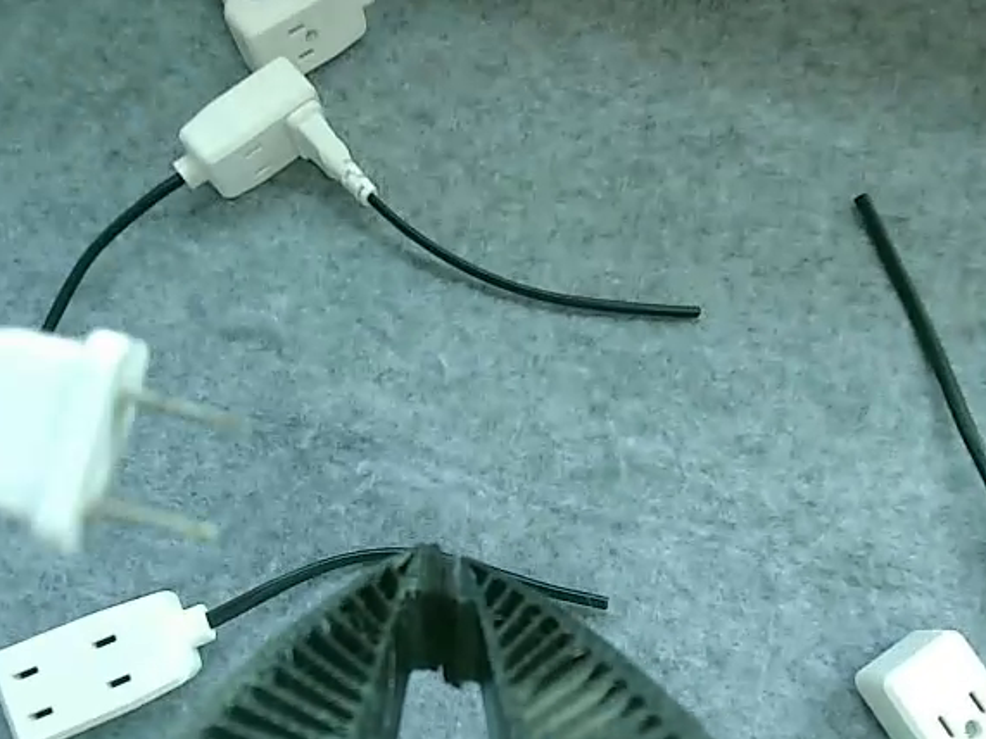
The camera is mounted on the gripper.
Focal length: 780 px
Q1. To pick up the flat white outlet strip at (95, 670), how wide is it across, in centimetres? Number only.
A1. 3.0

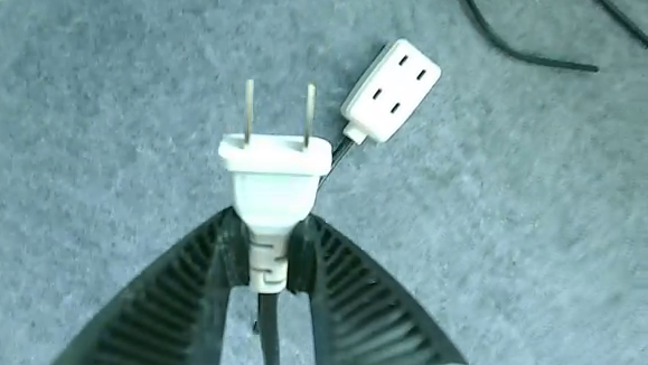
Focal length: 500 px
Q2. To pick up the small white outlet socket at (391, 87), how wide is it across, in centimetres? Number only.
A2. 3.2

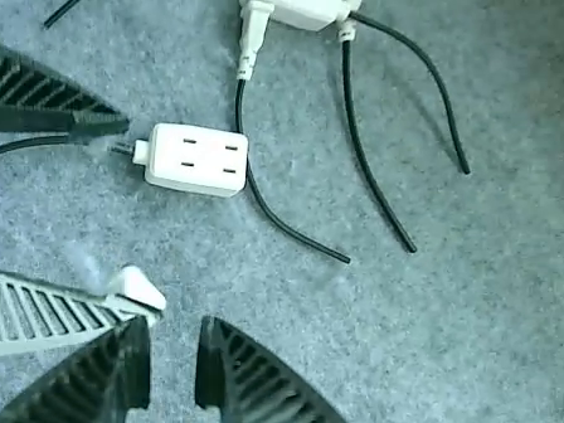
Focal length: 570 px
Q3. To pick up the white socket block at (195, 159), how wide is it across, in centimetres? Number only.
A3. 3.4

